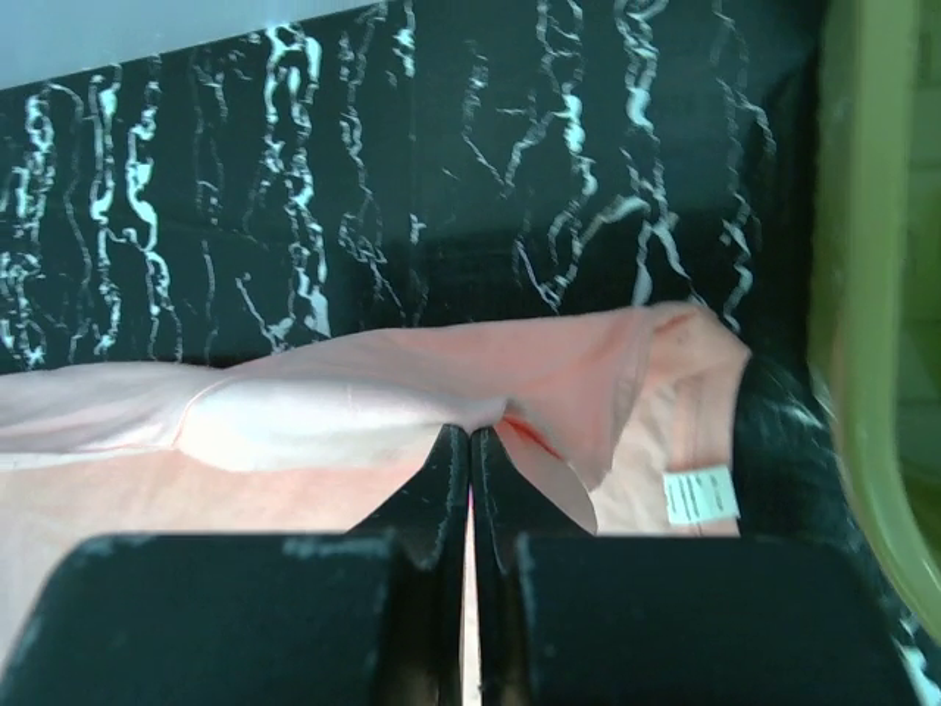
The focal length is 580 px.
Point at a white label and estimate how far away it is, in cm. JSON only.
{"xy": [700, 496], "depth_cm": 28.1}
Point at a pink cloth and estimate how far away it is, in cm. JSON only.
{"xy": [74, 466], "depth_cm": 44.7}
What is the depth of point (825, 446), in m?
0.261
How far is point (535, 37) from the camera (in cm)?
30.1
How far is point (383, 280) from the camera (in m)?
0.343
